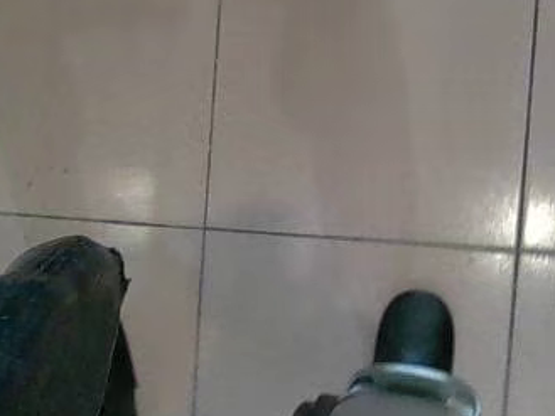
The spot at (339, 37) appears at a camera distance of 64 cm.
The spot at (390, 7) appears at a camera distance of 64 cm.
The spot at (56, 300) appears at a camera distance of 8 cm.
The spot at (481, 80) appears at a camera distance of 61 cm.
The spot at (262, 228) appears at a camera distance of 65 cm.
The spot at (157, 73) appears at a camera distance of 67 cm.
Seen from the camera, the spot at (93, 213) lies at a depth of 68 cm.
